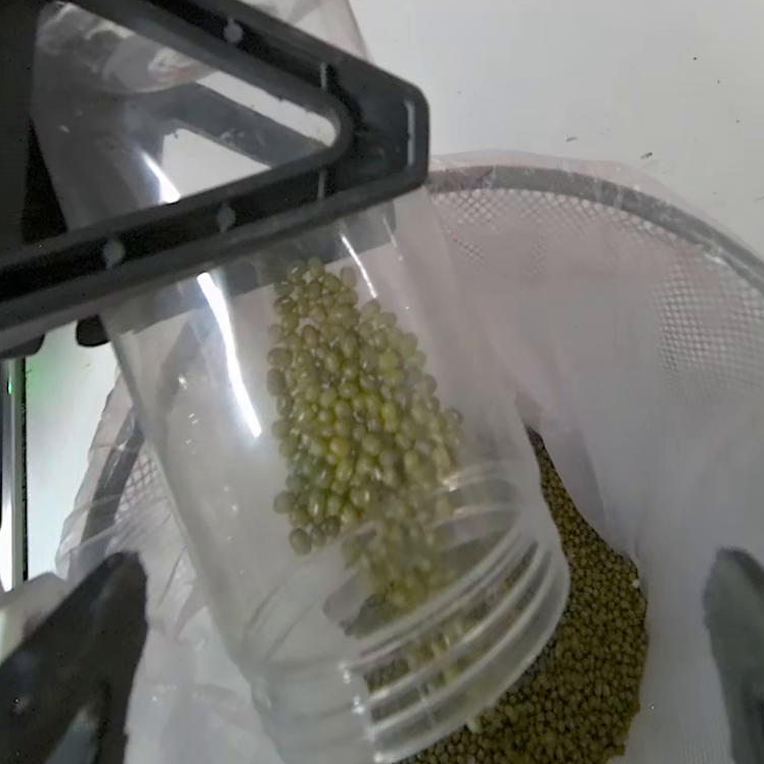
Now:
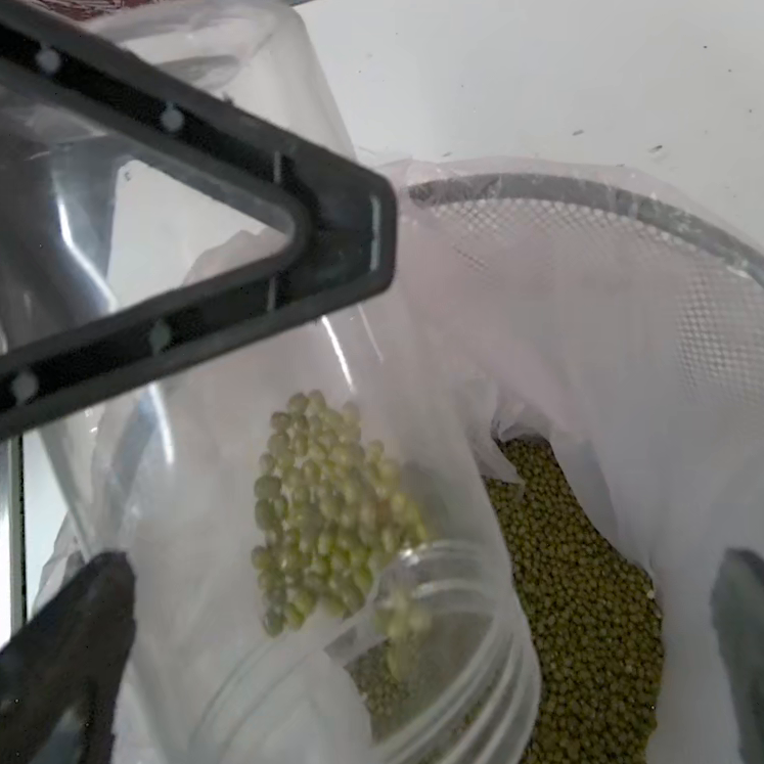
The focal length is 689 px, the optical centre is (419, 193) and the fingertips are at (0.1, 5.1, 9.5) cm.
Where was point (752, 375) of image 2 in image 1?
[728, 359]
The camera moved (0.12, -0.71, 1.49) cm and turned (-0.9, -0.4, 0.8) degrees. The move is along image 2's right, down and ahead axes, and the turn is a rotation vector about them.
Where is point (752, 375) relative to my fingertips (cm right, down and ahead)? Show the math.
Same point in image 1: (728, 359)
Lens distortion: small
Without the rotation = (728, 359) rotated by (0.9, 0.4, -0.8) degrees = (735, 344)
Shift in y = 344 - 375 = -31 px
Pixels from centre = 344 - 193 = 151 px
Depth = (focal length * move down - pixels from centre * move ahead) / shift = (689 * (-0.71) - 151 * 1.49) / (-31) = (-489.19 - 224.99) / (-31) = -714.18 / (-31) = 23.0 cm
Right of the camera: about 11.1 cm
Down from the camera: about 5.7 cm
Offset = (right, down, depth) - fingertips = (11.1, 5.7, 23.0) - (0.1, 5.1, 9.5) = (11.0, 0.6, 13.5) cm
Between the fingers? no
